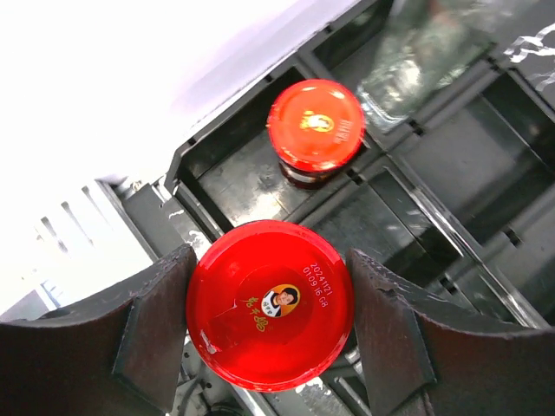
From the lens, the red-lidded jar at x=270, y=299 is about 125 mm away.
From the lens, the spot at pixel x=92, y=381 is about 63 mm away.
From the lens, the spot at pixel x=107, y=219 is about 385 mm away.
From the lens, the spot at pixel x=278, y=106 is about 235 mm away.
From the lens, the spot at pixel x=224, y=302 is about 124 mm away.
From the lens, the spot at pixel x=271, y=21 is about 347 mm away.
From where the picture was taken, the spot at pixel x=213, y=348 is about 123 mm away.
